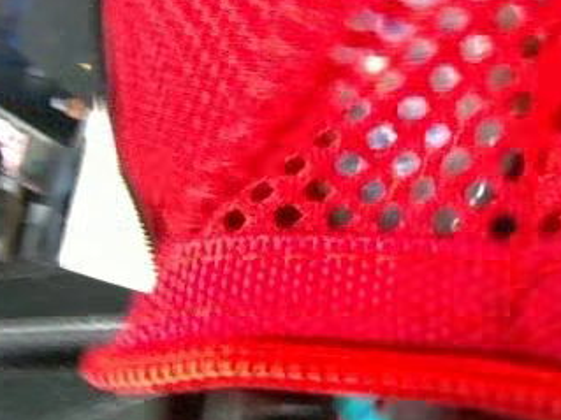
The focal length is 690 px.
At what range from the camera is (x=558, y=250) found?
0.056m

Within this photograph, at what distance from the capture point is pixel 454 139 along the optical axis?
0.219ft

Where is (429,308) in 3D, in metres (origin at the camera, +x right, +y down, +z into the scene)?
(0.012, 0.008, 0.056)

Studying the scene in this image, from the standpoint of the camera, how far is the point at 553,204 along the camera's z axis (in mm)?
60

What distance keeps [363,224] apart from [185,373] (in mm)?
21

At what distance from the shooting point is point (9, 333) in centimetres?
10.8

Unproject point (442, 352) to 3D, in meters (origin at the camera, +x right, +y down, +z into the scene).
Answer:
(0.013, 0.011, 0.054)

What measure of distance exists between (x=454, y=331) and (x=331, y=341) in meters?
0.011

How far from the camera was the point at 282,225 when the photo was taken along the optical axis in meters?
0.068

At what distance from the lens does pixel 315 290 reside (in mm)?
61

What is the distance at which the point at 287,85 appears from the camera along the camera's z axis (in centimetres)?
7.9

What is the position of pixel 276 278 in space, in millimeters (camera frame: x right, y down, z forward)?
(0, 6, 63)

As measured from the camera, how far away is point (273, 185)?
7.3cm

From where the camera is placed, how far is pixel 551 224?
58 millimetres
